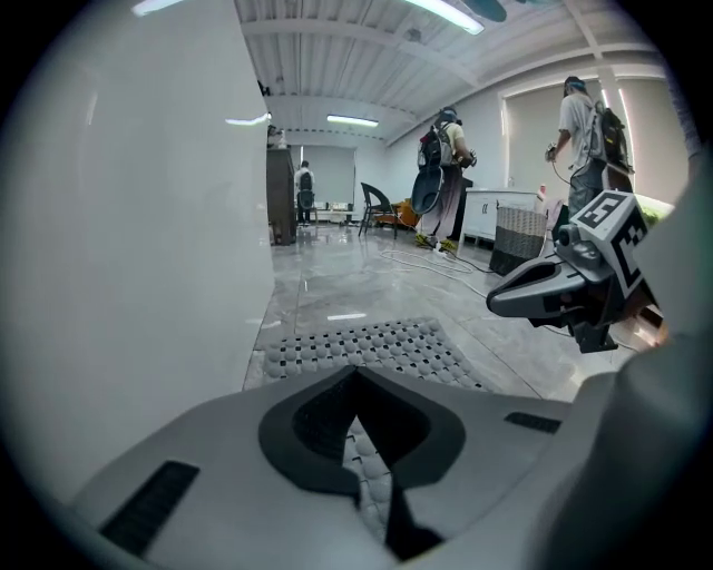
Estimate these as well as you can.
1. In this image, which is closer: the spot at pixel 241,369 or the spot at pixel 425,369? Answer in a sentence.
Comparing the spot at pixel 241,369 and the spot at pixel 425,369, the smaller distance from the camera belongs to the spot at pixel 241,369.
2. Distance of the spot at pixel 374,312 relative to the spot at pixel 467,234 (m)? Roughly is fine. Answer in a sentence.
The vector from the spot at pixel 467,234 to the spot at pixel 374,312 has a length of 2.41 m.
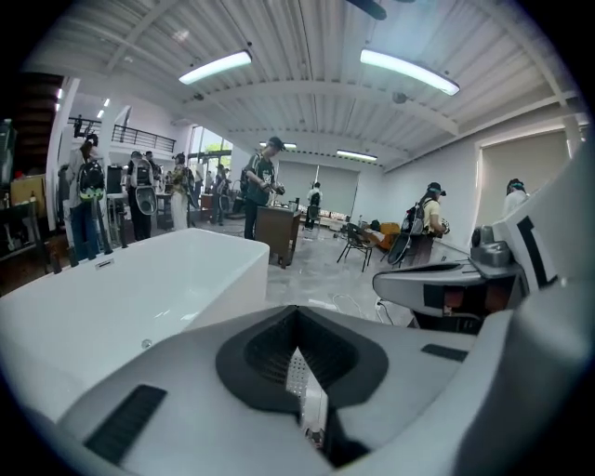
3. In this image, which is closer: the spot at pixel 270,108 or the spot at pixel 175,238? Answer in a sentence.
Comparing the spot at pixel 270,108 and the spot at pixel 175,238, the smaller distance from the camera belongs to the spot at pixel 175,238.
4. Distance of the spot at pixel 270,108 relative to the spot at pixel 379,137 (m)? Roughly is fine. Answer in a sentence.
The vector from the spot at pixel 379,137 to the spot at pixel 270,108 has a length of 2.80 m.
